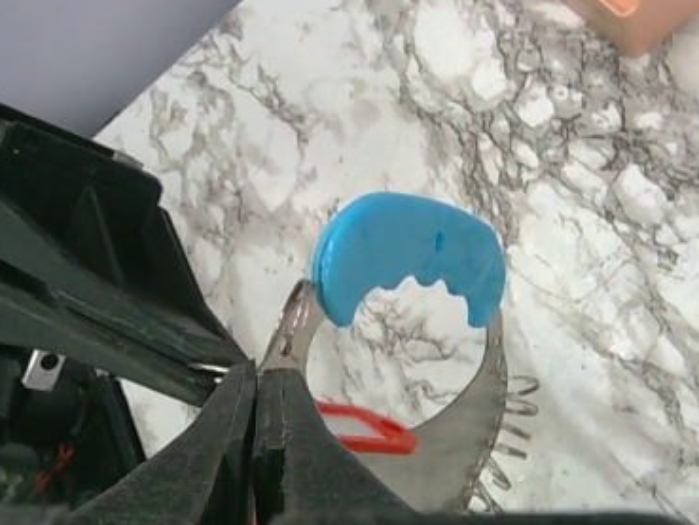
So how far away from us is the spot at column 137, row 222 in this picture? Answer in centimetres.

22.2 centimetres

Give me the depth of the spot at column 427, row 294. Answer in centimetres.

47.6 centimetres

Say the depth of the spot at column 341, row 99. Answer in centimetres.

57.0 centimetres

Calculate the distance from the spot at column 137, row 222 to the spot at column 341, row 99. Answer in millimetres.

371 millimetres

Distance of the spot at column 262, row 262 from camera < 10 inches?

no

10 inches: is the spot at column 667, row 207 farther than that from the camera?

yes

